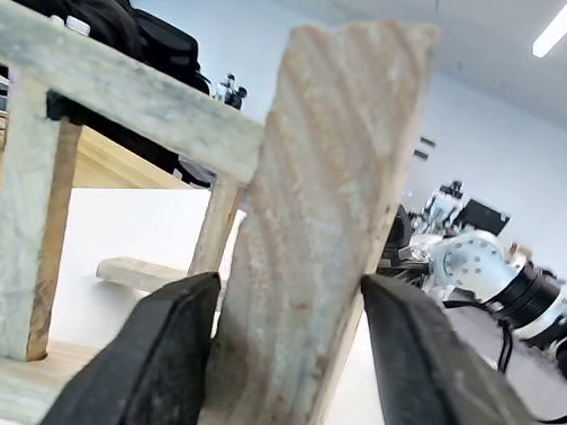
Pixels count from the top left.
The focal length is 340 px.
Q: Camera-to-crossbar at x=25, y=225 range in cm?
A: 10.0 cm
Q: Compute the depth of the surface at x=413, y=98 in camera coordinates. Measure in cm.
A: 8.7 cm
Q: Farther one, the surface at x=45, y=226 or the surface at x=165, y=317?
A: the surface at x=45, y=226
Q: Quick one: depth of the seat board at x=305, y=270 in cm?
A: 8.5 cm
